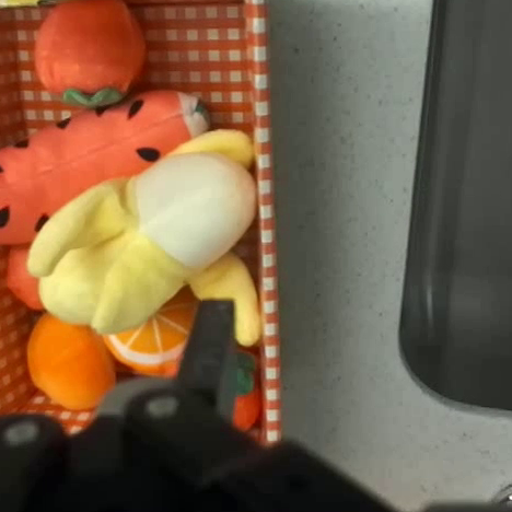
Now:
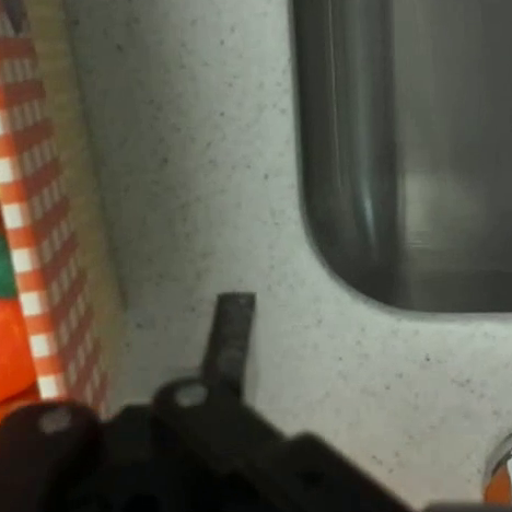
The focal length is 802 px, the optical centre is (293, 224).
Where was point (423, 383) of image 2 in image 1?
[460, 448]
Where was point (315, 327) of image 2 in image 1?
[397, 405]
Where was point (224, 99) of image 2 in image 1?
[362, 266]
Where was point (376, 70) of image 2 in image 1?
[448, 205]
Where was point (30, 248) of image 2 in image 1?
[276, 389]
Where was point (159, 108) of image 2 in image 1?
[319, 264]
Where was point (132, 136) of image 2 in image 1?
[300, 277]
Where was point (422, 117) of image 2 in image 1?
[476, 238]
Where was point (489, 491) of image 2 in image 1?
out of view
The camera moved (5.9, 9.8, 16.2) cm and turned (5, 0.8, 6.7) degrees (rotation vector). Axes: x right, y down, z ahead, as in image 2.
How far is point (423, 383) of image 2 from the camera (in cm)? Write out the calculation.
Same point in image 1: (460, 448)
Lens distortion: small
With the camera's turn undone = (460, 448) rotated by (-5, -0.8, -6.7) degrees = (483, 503)
Disparity in y = 503 - 383 = 120 px
Pixels from centre = 503 - 224 = 279 px
Depth = (focal length * move down - pixels from centre * move ahead) / disparity = (802 * 9.8 - 279 * 16.2) / 120 = (7859.6 - 4519.8) / 120 = 3339.8 / 120 = 27.8 cm
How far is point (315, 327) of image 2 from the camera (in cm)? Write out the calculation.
Same point in image 1: (397, 405)
Lens distortion: small
With the camera's turn undone = (397, 405) rotated by (-5, -0.8, -6.7) degrees = (413, 466)
Disparity in y = 466 - 327 = 139 px
Pixels from centre = 466 - 224 = 242 px
Depth = (focal length * move down - pixels from centre * move ahead) / disparity = (802 * 9.8 - 242 * 16.2) / 139 = (7859.6 - 3920.4) / 139 = 3939.2 / 139 = 28.3 cm
